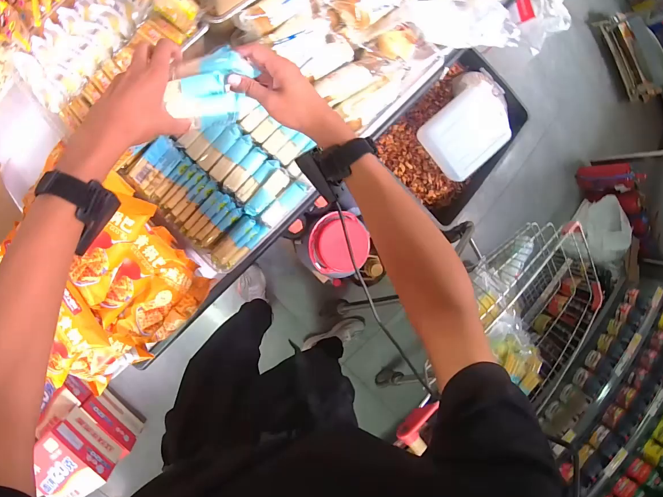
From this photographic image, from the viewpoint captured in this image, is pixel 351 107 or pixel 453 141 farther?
pixel 453 141

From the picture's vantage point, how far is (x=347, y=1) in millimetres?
520

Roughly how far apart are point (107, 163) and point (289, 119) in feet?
0.648

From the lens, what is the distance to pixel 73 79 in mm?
415

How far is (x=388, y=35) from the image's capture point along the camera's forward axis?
532mm

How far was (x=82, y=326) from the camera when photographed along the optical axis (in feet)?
1.020

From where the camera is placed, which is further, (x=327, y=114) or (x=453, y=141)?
(x=453, y=141)

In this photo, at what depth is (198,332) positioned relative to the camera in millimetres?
1378

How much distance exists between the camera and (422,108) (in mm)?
1079

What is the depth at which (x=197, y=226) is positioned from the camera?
53.6 centimetres

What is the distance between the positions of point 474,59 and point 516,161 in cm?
93.0

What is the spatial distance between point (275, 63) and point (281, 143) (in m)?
0.207

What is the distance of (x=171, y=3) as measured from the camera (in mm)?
384

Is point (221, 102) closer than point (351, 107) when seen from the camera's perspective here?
Yes

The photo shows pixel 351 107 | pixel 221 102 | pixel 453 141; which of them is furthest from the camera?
pixel 453 141

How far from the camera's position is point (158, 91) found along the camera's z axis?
0.931 feet

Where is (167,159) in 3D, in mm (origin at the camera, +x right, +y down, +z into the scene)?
(-250, -140, 492)

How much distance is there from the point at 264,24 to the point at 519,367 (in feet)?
3.282

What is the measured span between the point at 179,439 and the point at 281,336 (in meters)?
1.065

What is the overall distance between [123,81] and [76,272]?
0.223 meters

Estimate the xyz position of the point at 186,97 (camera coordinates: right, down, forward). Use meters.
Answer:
(-0.149, -0.165, 0.331)

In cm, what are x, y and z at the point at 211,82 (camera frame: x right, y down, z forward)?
(-12.2, -18.0, 33.3)

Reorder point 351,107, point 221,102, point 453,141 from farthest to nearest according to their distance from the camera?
point 453,141
point 351,107
point 221,102
